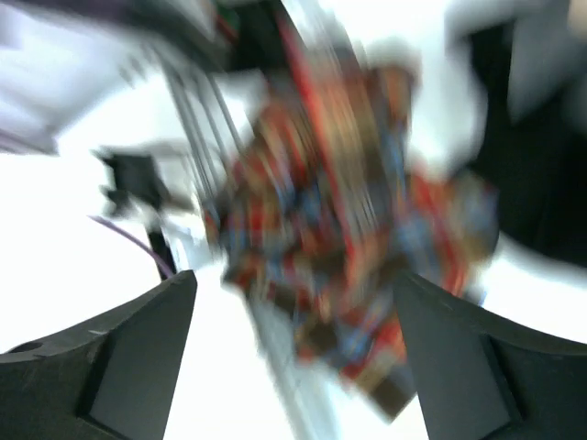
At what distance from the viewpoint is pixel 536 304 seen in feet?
1.281

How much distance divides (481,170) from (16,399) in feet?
1.476

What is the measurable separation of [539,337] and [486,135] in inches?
15.94

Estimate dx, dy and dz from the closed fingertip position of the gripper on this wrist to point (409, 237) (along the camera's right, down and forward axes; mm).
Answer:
(137, -6, 258)

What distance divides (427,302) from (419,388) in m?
0.032

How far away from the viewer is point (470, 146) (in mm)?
450

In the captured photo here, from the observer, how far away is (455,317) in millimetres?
90

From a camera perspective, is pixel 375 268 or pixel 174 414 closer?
pixel 375 268

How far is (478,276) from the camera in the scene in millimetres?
417

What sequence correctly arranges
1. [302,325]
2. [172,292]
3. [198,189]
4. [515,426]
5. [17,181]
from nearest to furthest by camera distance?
1. [515,426]
2. [172,292]
3. [17,181]
4. [302,325]
5. [198,189]

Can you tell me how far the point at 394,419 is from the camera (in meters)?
0.424

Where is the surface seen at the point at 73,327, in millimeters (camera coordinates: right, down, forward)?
(-54, 26, 90)

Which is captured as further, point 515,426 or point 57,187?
point 57,187

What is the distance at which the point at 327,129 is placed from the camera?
0.875 ft

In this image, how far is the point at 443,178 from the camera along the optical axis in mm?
446

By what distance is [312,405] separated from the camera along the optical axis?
18.55 inches

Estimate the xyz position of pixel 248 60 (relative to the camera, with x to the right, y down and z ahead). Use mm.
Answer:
(-27, -105, 229)

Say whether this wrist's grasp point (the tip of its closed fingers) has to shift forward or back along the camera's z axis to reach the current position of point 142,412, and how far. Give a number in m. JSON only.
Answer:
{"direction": "back", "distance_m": 0.051}

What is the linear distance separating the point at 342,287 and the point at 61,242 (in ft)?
1.749

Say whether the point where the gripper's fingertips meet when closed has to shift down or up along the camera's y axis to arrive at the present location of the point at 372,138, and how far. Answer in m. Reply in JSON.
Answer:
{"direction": "up", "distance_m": 0.086}

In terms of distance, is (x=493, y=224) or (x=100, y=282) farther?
(x=100, y=282)

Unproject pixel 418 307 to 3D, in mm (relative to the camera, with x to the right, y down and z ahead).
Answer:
(42, 28, 117)

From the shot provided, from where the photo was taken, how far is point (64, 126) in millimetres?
730

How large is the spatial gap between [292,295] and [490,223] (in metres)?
0.251

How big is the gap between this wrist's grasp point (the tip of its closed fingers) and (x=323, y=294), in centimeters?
29.5

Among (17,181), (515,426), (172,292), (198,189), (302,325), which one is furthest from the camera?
(198,189)

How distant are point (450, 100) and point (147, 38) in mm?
395
